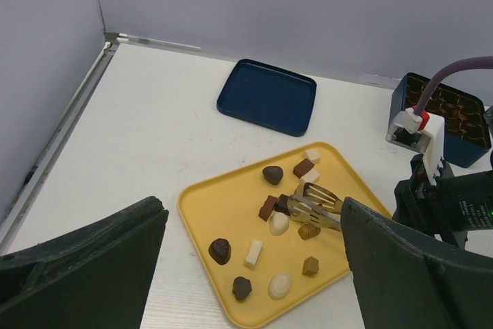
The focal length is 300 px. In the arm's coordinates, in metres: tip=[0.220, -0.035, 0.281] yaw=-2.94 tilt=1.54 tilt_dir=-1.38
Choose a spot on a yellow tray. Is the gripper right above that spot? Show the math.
Yellow tray: at (220, 202)
Spot straight below the gripper: (214, 315)
Offset right in the picture ~ -0.006 m (as if seen from straight overhead; perspective puts the point's pixel right of the landing spot)
Offset up in the picture ~ 0.158 m
Picture right, in the arm's axes = (cos(yaw), sin(yaw)) = (cos(-2.94), sin(-2.94)) = (-0.980, -0.200)
Picture up, in the arm's axes = (-sin(yaw), cos(yaw)) = (0.200, -0.980)
Move = offset right * picture right + offset up * picture up = -0.006 * (-0.980, -0.200) + 0.158 * (0.200, -0.980) = (0.037, -0.154) m
New position = tip + move = (0.220, -0.035) + (0.037, -0.154) = (0.257, -0.189) m
Distance to move = sqrt(0.037**2 + (-0.154)**2) = 0.158 m
Lined up (within 0.02 m)? 0.158 >= 0.02, so no
